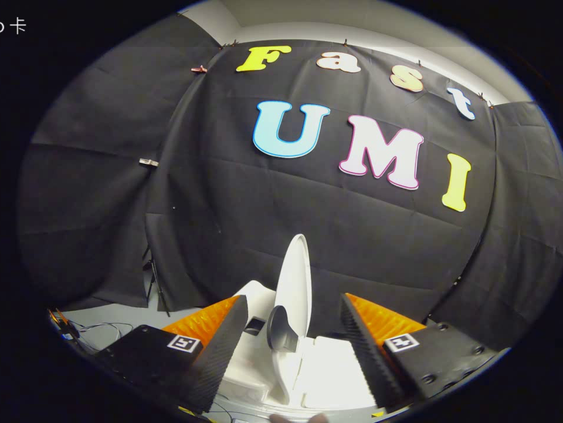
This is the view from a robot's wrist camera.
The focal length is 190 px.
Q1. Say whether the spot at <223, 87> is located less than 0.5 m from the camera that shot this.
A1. Nope

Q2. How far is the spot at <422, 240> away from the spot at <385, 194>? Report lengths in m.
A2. 0.303 m

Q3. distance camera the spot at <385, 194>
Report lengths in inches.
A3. 27.6 in

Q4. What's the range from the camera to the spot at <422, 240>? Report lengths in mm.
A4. 674 mm

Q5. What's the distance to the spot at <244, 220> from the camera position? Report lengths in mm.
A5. 822 mm

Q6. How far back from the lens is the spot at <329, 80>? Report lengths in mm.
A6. 714 mm

